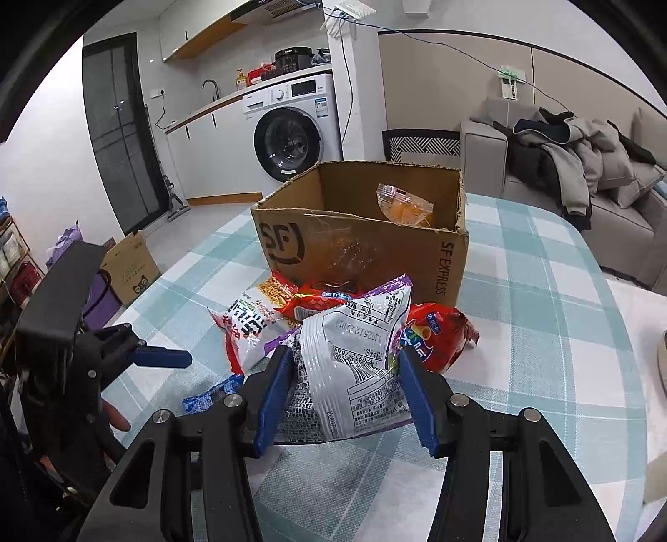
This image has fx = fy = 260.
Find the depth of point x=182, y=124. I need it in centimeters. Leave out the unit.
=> 188.5
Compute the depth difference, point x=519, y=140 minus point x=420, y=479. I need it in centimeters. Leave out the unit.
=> 81.1
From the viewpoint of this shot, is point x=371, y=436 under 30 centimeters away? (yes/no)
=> Yes.
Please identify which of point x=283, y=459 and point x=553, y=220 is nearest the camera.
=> point x=283, y=459
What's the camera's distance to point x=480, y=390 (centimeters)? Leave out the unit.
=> 19.4
